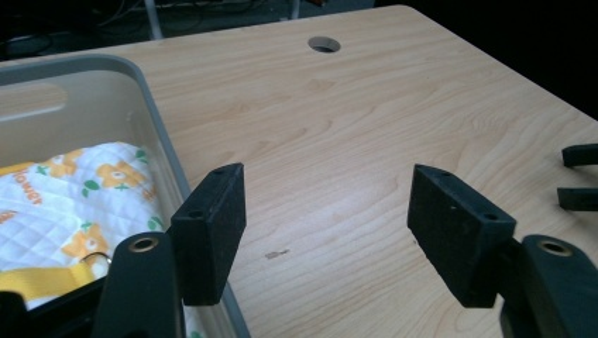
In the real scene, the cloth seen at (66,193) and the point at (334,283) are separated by 8 inches, point to point.
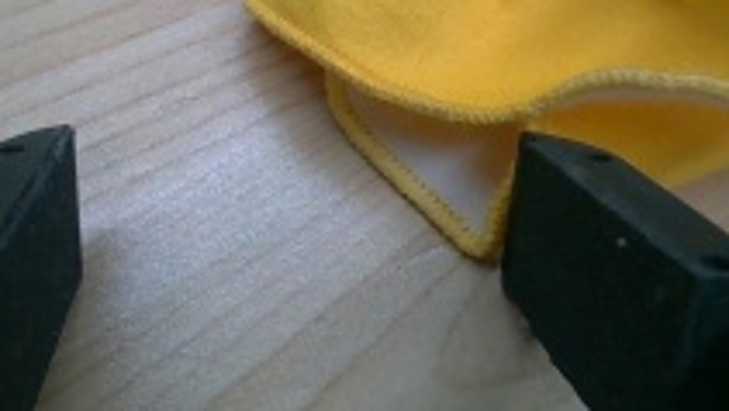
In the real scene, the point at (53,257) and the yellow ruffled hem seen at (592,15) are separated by 3 inches, point to point.
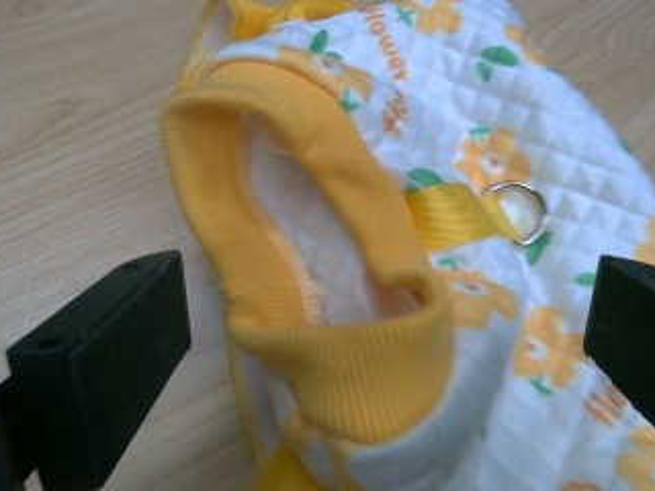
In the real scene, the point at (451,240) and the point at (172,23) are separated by 6 inches, point to point.
